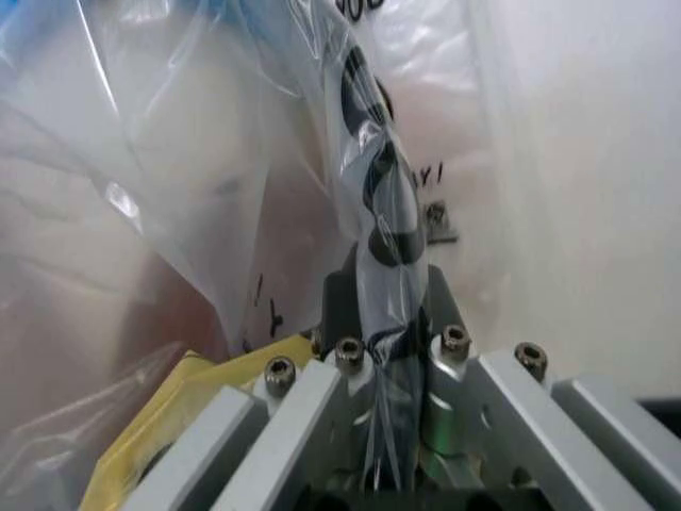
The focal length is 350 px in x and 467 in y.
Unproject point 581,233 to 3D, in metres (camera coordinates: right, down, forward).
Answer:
(0.259, -0.019, 0.363)

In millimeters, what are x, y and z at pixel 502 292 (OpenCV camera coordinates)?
(197, 31, 409)

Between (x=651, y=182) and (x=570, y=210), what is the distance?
0.067 metres

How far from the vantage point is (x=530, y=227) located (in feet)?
1.239

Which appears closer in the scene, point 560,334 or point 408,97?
point 408,97

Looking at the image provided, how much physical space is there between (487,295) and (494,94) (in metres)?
0.176

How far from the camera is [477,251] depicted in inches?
15.51

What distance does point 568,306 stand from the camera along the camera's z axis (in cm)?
39.7

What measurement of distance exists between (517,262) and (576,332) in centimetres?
10.1

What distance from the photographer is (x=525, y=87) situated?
0.330 m

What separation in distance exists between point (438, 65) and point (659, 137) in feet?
0.671

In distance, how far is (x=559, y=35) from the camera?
307 millimetres

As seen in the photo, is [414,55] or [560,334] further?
[560,334]

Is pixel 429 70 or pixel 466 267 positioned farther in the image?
pixel 466 267

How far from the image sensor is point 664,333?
37.4 centimetres

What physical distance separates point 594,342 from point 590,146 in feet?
0.595

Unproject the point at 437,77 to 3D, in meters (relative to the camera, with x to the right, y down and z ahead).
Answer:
(0.098, -0.132, 0.335)

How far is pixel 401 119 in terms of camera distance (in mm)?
361

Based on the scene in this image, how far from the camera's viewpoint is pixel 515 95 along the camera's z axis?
0.335 m

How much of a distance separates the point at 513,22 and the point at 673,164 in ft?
0.582

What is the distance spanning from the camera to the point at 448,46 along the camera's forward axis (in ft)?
1.058
